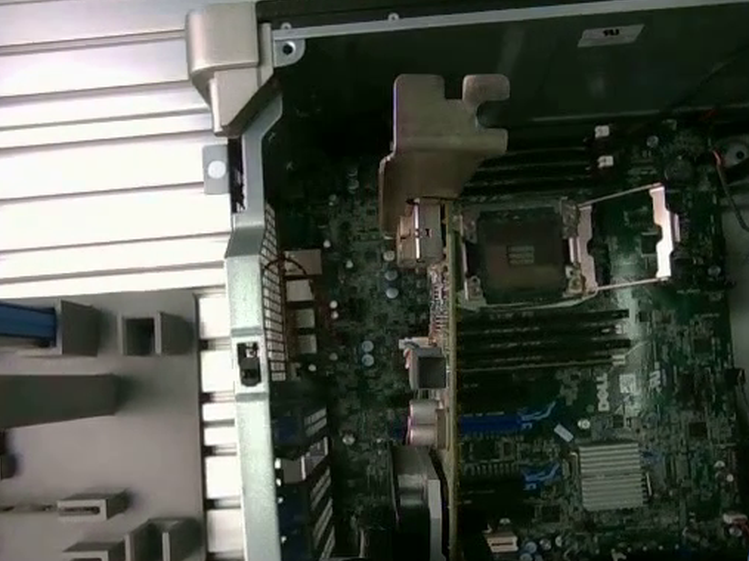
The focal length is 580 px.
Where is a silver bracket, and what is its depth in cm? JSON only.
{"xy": [231, 61], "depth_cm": 26.8}
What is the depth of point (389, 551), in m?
0.128
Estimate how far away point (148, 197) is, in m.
0.440
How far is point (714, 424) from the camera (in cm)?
40.3
